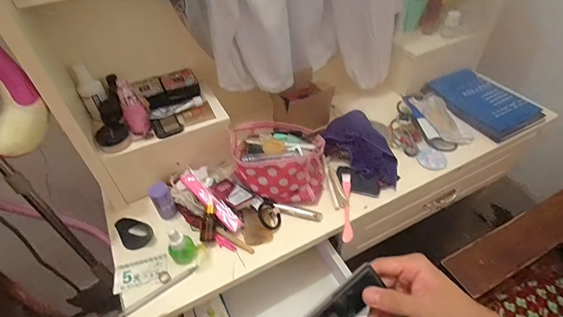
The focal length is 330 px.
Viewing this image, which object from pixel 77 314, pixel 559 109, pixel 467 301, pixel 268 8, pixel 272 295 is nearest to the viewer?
pixel 467 301

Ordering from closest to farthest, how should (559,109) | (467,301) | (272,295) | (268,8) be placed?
(467,301)
(268,8)
(272,295)
(559,109)

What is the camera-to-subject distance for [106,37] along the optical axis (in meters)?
0.611

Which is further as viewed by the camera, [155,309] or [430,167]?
[430,167]

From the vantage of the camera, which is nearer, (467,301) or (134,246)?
(467,301)

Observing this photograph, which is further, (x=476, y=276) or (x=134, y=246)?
(x=476, y=276)

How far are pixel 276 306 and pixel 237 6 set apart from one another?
0.588m

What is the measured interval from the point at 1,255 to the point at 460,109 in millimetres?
1267

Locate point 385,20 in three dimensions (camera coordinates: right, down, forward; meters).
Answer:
(0.240, -0.318, 0.751)

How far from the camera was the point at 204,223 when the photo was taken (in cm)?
60.3

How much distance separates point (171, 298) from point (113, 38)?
1.599 feet

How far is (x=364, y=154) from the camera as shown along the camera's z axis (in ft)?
2.283

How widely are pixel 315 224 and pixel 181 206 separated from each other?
0.268 m

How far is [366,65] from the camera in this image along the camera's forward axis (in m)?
0.832

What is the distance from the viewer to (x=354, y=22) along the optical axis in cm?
74.8

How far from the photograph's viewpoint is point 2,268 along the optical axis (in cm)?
89.8

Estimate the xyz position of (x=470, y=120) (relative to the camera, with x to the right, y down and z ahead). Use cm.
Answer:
(47.3, -9.5, 81.8)

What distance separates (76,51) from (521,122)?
0.977m

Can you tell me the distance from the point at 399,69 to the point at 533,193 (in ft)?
2.558

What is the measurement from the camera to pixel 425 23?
844mm

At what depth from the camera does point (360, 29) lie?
76.4 centimetres

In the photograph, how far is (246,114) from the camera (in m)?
0.942

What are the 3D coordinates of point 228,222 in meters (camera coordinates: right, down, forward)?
(-0.100, 0.121, 0.612)
